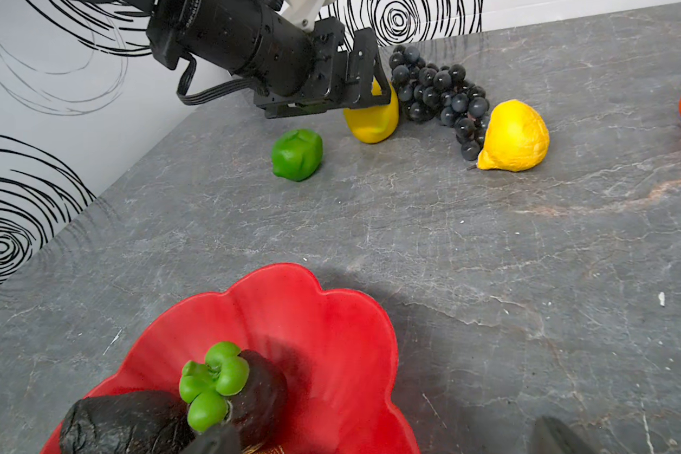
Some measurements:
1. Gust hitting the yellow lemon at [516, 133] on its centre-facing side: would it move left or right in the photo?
Right
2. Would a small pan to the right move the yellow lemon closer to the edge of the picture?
No
